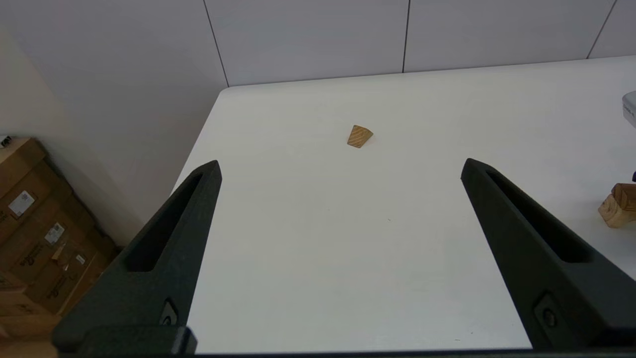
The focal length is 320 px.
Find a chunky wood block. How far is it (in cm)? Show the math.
Pixel: (617, 209)
Endpoints: (617, 183), (617, 227)
Size in the image = 227 − 183 = 44 px
True size ≈ 5.1 cm
Depth = focal length × true size ÷ size in the image = 320 × 5.1 ÷ 44 = 37.1 cm
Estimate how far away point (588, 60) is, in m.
0.696
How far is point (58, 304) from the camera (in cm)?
97.3
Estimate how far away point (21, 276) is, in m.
0.870
